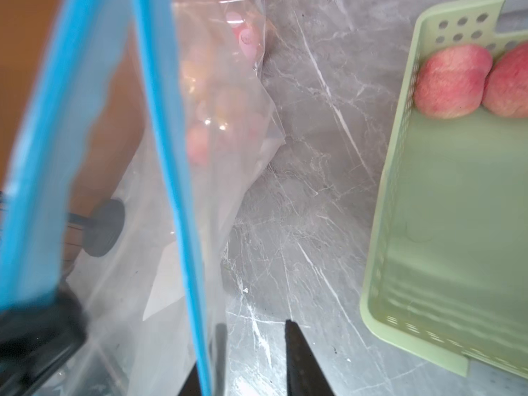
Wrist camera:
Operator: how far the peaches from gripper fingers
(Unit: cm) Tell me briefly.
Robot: The separation between the fingertips and the peaches measures 28.3cm.
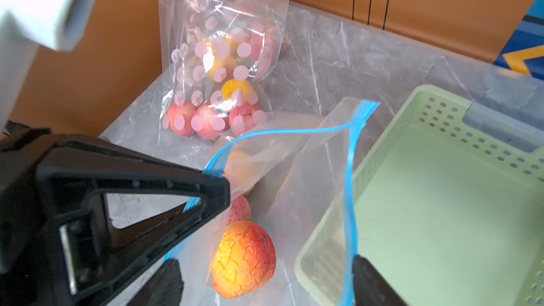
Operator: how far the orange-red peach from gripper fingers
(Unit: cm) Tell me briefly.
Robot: The separation between the fingertips and the orange-red peach measures 15.6cm.
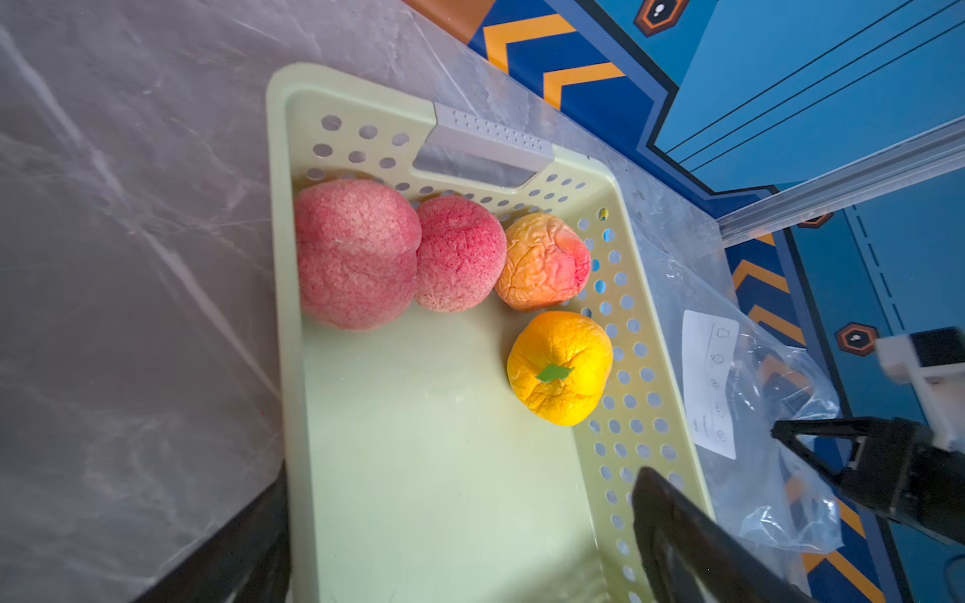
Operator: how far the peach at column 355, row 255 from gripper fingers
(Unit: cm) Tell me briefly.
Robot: The separation between the fingertips and the peach at column 355, row 255 measures 9.7cm.
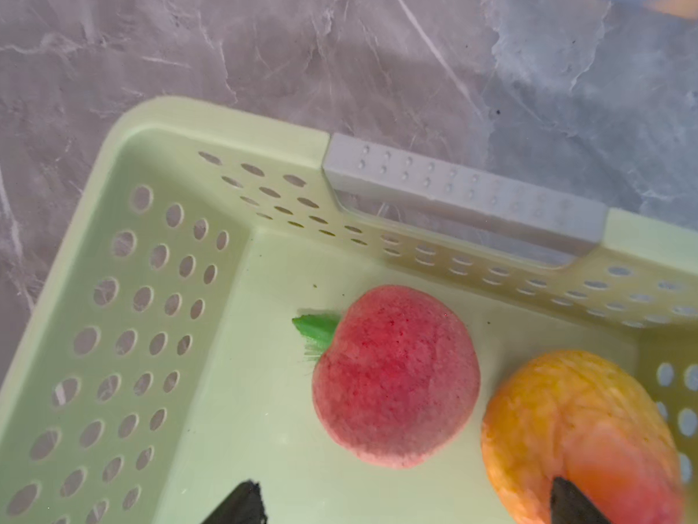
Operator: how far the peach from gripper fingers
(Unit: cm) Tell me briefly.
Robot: The separation between the fingertips and the peach measures 3.6cm.
